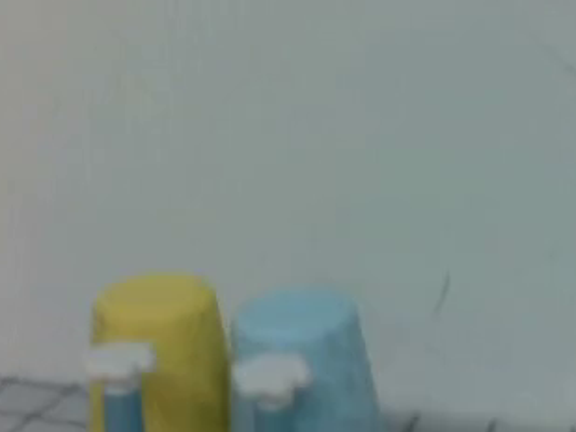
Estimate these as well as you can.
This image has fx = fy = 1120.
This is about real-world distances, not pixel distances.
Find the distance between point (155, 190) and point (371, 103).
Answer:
13.8cm
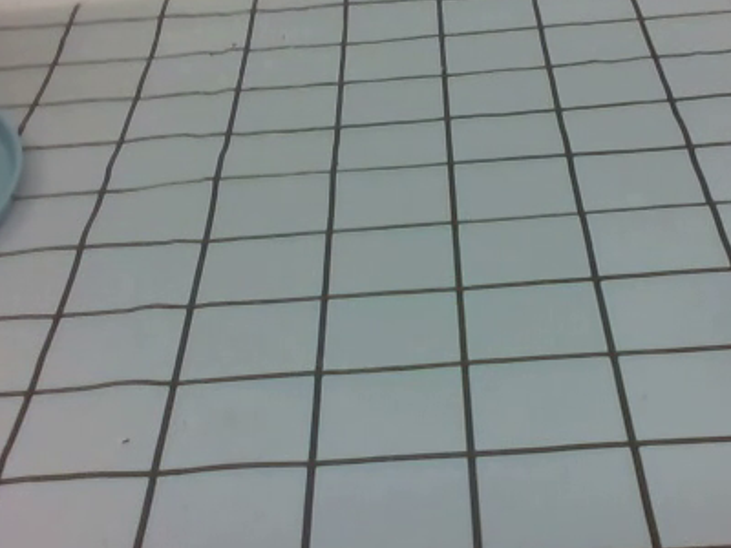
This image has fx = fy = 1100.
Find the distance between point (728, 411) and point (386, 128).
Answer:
18.2cm
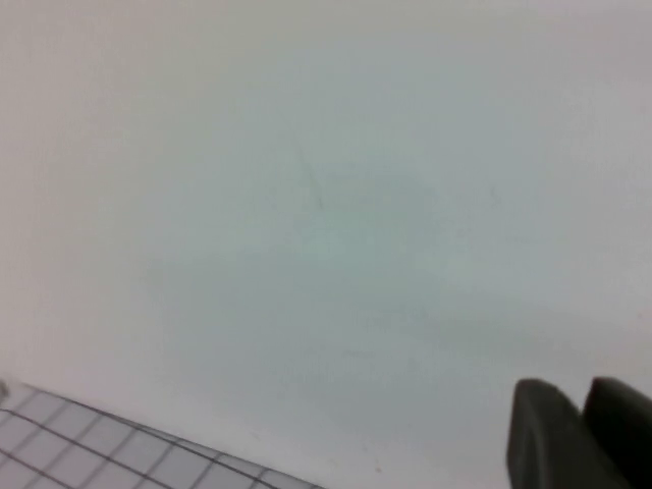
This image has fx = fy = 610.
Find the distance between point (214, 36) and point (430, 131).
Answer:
11.3cm
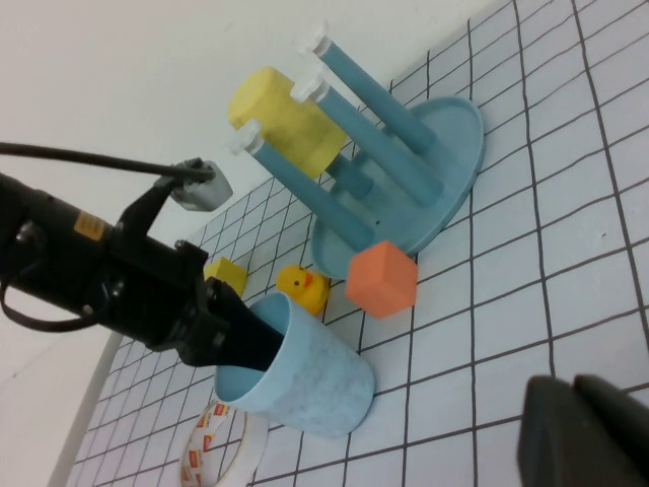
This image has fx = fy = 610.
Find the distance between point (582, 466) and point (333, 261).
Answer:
39.9cm
